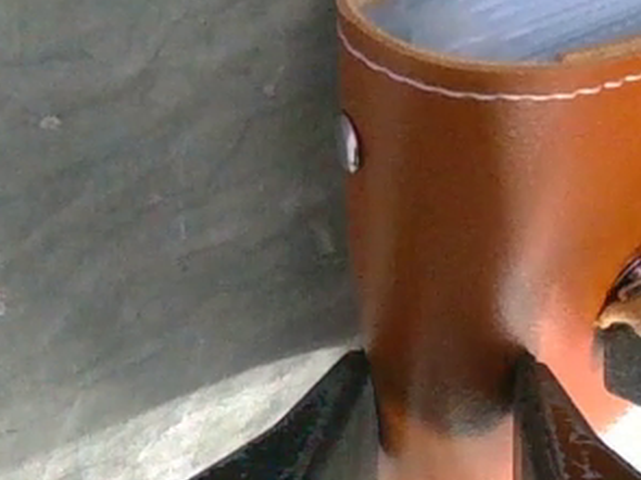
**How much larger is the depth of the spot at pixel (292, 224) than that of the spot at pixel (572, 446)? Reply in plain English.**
by 0.031 metres

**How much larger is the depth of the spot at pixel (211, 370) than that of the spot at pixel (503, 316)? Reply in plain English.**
by 0.020 metres

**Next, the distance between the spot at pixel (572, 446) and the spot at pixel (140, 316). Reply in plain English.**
Estimated: 0.058 metres.

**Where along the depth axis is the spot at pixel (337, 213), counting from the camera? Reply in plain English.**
It's 0.135 metres away.

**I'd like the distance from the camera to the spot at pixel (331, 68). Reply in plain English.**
It's about 0.115 metres away.

